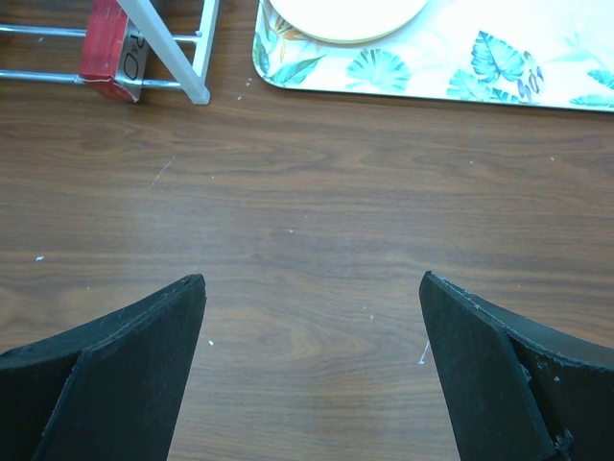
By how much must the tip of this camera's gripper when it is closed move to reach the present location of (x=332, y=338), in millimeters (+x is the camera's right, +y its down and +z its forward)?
(19, 83, 226)

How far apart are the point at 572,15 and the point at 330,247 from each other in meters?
0.380

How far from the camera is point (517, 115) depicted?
0.409 metres

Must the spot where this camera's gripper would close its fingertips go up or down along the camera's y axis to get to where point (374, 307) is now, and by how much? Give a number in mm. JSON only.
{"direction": "down", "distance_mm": 53}

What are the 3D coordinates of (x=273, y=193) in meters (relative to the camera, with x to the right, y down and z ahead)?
(-0.044, -0.046, 0.406)

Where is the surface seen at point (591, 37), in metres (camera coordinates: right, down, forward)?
(0.309, -0.221, 0.416)

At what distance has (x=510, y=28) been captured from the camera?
422mm

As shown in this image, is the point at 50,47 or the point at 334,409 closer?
the point at 334,409

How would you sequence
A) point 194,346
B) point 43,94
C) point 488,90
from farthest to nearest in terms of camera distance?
point 43,94
point 488,90
point 194,346

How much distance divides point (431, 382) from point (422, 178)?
0.207 meters

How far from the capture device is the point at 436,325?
0.131 meters

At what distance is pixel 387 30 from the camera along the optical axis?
15.90 inches

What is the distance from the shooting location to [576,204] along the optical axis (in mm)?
387

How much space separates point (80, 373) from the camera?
0.072 meters

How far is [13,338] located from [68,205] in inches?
5.91

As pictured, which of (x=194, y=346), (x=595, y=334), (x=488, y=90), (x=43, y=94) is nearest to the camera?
(x=194, y=346)

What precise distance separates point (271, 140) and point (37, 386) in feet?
1.247

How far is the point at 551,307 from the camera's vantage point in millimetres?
369

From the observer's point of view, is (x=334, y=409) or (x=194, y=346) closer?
(x=194, y=346)

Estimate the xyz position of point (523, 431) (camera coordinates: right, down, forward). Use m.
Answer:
(0.043, 0.040, 0.077)

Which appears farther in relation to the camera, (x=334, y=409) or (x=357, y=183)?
(x=357, y=183)

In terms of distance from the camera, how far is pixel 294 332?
1.240 ft

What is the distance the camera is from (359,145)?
41.1 centimetres

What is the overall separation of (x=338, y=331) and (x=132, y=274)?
0.735ft

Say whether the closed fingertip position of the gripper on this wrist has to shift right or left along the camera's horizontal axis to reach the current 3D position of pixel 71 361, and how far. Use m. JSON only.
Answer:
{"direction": "left", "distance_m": 0.044}

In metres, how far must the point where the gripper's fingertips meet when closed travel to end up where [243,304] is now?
0.252

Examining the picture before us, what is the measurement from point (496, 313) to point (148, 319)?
9.2 cm
